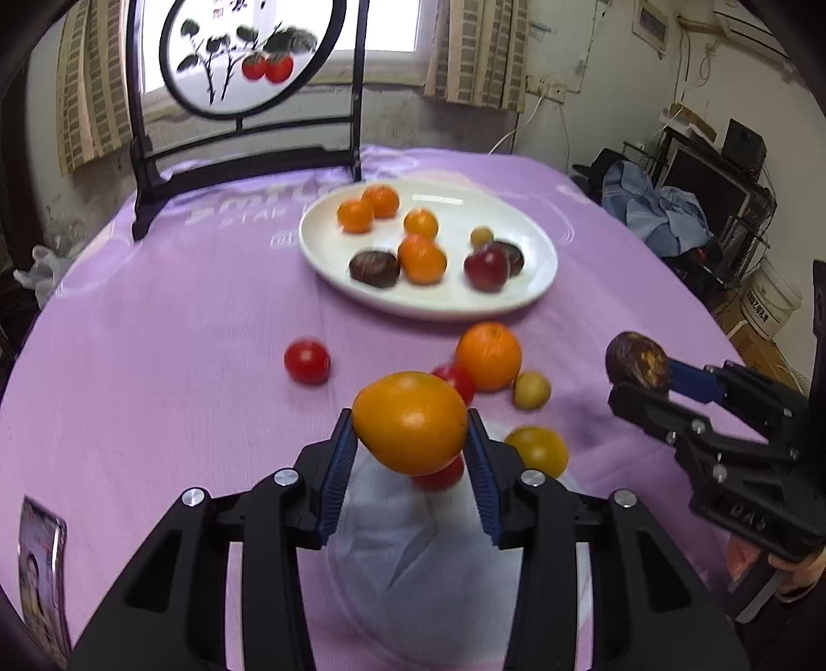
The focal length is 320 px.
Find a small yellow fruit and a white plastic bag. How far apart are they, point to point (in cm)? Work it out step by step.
Small yellow fruit: at (532, 391), depth ~ 19.3 cm
White plastic bag: at (408, 547), depth ~ 14.1 cm
Offset in the image plane ~ 11.0 cm
Depth offset = 19.3 - 14.1 = 5.2 cm
Straight-line distance = sqrt(offset in the image plane**2 + depth offset**2) = sqrt(11.0**2 + 5.2**2) = 12.2 cm
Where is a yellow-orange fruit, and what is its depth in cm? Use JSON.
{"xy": [540, 450], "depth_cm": 15.1}
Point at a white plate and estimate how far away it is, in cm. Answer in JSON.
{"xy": [537, 289], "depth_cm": 23.8}
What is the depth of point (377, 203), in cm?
33.3
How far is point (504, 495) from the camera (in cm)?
7.3
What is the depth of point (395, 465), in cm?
10.0
